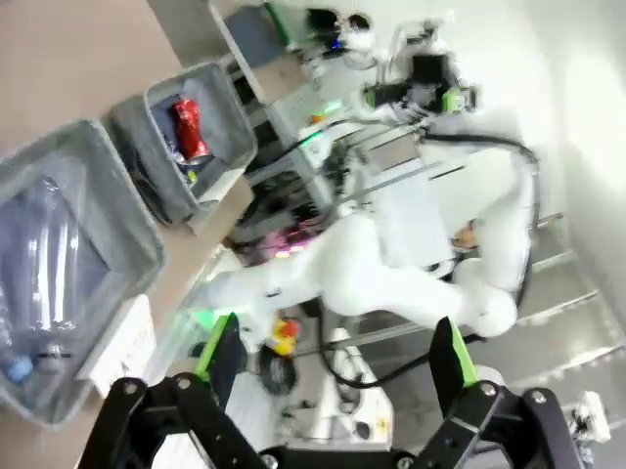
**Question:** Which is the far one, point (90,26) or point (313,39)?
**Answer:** Looks like point (313,39).

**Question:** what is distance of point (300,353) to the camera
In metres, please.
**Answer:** 1.081 metres.

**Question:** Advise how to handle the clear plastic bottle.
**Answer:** Grip it gently around its middle, since the thin plastic could crumple if squeezed hard.

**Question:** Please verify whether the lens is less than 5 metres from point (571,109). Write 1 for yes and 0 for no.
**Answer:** 1

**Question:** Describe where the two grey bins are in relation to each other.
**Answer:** The smaller grey bin is next to the larger one on the brown surface.

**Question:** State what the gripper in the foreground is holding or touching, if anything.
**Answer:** The gripper isn't holding anything; its black and green fingers are open and apart.

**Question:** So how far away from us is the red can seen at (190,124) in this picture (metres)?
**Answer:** Approximately 0.625 metres.

